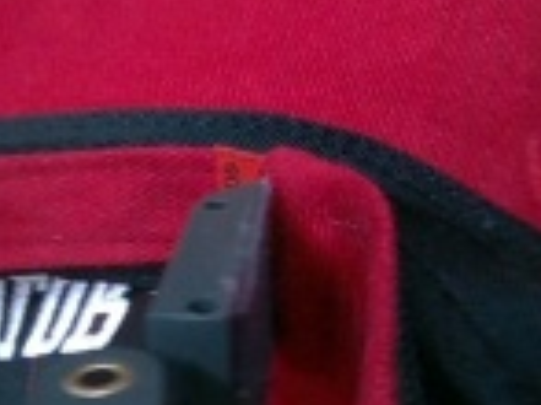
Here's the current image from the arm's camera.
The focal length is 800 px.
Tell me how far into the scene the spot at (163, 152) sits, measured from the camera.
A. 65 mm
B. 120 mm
B
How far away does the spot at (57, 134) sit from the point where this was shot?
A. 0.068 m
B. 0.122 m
B
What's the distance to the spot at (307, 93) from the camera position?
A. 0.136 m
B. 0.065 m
A
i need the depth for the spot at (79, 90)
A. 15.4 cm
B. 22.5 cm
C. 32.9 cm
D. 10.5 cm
A
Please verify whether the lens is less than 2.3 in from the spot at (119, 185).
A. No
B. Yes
A
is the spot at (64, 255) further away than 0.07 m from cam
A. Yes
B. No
A
